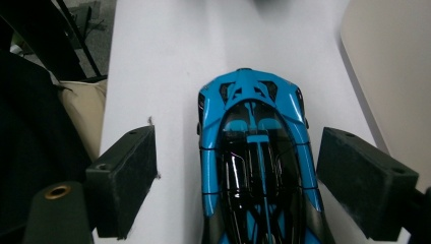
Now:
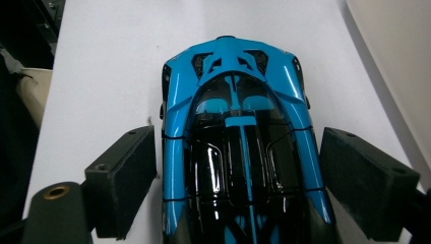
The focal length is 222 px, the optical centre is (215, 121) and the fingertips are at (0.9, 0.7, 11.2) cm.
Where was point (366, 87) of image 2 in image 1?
[355, 109]
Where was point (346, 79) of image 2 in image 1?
[339, 103]
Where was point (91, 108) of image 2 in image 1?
[139, 123]
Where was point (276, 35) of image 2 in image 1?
[284, 65]
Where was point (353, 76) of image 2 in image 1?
[345, 100]
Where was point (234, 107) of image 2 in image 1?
[252, 127]
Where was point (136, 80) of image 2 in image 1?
[172, 101]
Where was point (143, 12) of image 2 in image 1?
[176, 44]
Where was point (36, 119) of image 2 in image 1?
[76, 127]
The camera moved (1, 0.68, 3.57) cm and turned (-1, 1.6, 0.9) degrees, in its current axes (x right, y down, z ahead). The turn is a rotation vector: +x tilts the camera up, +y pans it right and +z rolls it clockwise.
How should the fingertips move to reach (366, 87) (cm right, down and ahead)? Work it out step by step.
In image 1: (355, 109)
Lens distortion: small
Corrected for the turn = (355, 109) rotated by (1, -1.6, -0.9) degrees = (346, 103)
Disparity in x = 346 - 366 = -20 px
Pixels from centre = 346 - 215 = 131 px
Depth = (focal length · move right - pixels from centre · move ahead) / disparity = (222 · 1 - 131 · 3.57) / (-20) = (222 - 467.67) / (-20) = -245.67 / (-20) = 12.3 cm
Right of the camera = (x - centre x) · depth / focal length = (366 - 215) · 12.3 / 222 = 8.4 cm
Down from the camera = (y - centre y) · depth / focal length = (87 - 121) · 12.3 / 222 = -1.9 cm
Offset = (right, down, depth) - fingertips = (8.4, -1.9, 12.3) - (0.9, 0.7, 11.2) = (7.5, -2.6, 1.1) cm
Between the fingers? no
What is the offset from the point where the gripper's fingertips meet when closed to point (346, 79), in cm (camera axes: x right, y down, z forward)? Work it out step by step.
In image 1: (339, 103)
Lens distortion: small
Corrected for the turn = (339, 103) rotated by (1, -1.6, -0.9) degrees = (331, 98)
Disparity in y = 98 - 79 = 19 px
Pixels from centre = 98 - 121 = -23 px
Depth = (focal length · move down - pixels from centre · move ahead) / disparity = (222 · 0.68 - (-23) · 3.57) / 19 = (150.96 - (-82.11)) / 19 = 233.07 / 19 = 12.3 cm
Right of the camera = (x - centre x) · depth / focal length = (346 - 215) · 12.3 / 222 = 7.3 cm
Down from the camera = (y - centre y) · depth / focal length = (79 - 121) · 12.3 / 222 = -2.3 cm
Offset = (right, down, depth) - fingertips = (7.3, -2.3, 12.3) - (0.9, 0.7, 11.2) = (6.4, -3.0, 1.1) cm
Between the fingers? no
